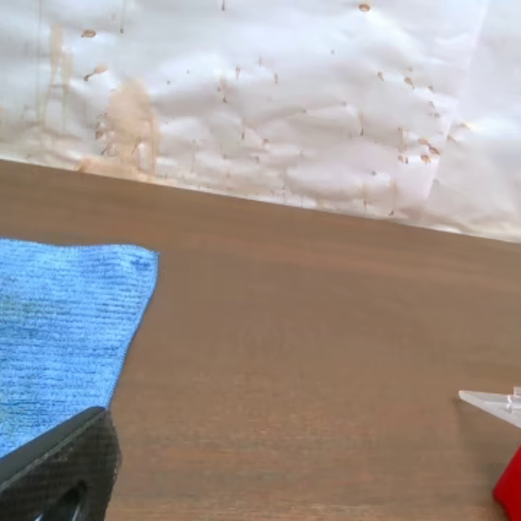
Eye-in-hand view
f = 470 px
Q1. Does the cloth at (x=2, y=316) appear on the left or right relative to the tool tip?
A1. left

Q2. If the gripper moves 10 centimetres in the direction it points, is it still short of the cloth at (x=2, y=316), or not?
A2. yep

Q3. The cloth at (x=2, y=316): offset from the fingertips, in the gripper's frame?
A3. 23.9 centimetres to the left; 10.9 centimetres down; 19.5 centimetres forward

